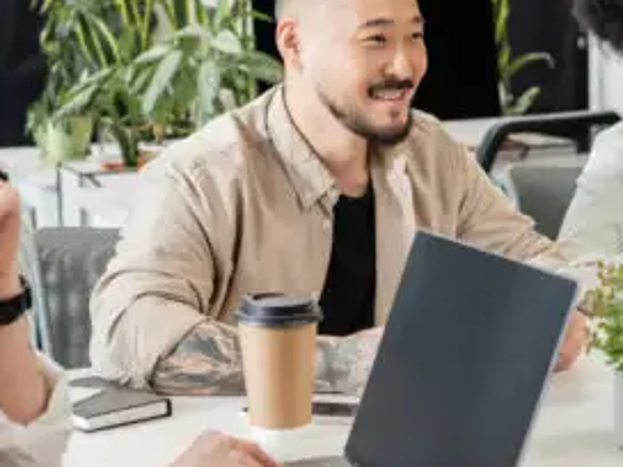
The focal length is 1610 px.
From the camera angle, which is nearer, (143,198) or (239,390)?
(239,390)

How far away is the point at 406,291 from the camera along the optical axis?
5.19ft

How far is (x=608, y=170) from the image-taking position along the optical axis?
2788mm

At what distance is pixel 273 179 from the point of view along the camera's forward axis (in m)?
2.33

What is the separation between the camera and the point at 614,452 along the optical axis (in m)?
1.64

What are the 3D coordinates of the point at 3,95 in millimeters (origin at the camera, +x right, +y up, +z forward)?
(-812, 367, 4321)

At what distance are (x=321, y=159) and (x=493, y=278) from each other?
976 millimetres

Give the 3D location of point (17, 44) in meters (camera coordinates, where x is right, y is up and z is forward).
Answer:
(-0.78, 0.50, 4.32)

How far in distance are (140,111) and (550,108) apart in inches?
63.7

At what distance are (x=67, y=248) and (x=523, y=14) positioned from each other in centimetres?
269

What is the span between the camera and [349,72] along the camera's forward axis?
2.36 metres

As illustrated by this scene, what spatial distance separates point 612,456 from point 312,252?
2.60 feet

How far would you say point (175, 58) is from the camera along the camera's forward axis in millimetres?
3590

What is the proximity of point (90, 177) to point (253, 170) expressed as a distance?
49.9 inches

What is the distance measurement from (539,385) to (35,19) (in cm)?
322

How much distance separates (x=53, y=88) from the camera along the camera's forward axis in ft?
13.3

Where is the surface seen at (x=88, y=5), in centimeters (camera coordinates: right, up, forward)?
(-53, 54, 388)

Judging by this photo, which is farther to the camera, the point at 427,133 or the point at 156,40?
the point at 156,40

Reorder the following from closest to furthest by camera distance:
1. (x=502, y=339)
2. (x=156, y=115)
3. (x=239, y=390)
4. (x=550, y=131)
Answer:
(x=502, y=339)
(x=239, y=390)
(x=156, y=115)
(x=550, y=131)

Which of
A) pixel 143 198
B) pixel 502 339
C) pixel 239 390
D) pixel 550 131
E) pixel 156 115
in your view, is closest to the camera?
pixel 502 339

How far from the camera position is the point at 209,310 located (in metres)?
2.25

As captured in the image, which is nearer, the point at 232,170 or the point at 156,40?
the point at 232,170

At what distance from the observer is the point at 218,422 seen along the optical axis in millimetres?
1794
